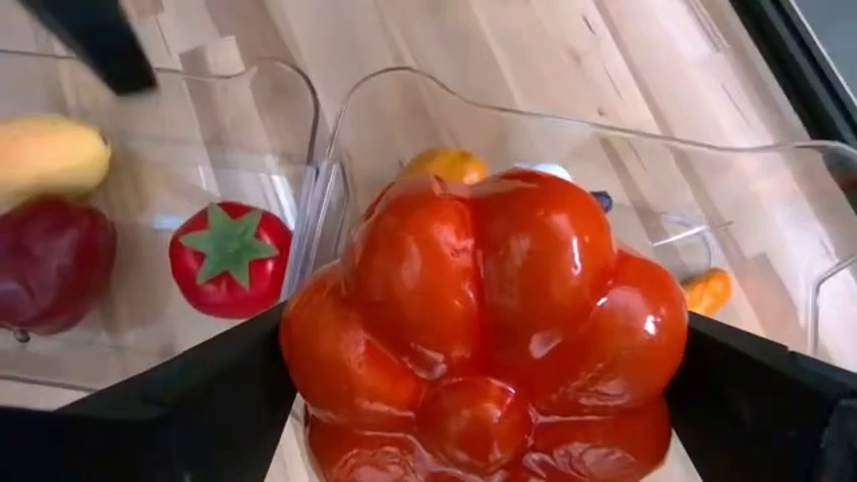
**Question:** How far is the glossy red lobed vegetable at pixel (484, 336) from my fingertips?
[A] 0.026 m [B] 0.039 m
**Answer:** B

